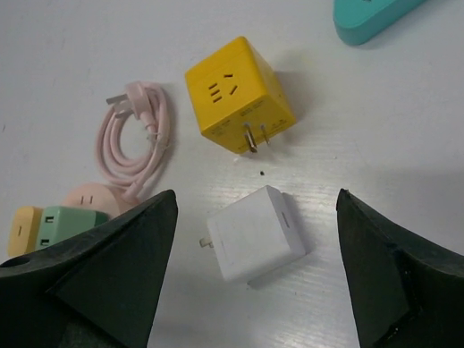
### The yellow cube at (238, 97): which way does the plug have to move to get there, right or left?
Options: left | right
right

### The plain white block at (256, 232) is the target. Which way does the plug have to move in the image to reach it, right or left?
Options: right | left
right

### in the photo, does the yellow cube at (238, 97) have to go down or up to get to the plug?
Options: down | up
down

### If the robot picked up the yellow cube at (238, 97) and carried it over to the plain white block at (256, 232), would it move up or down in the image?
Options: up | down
down

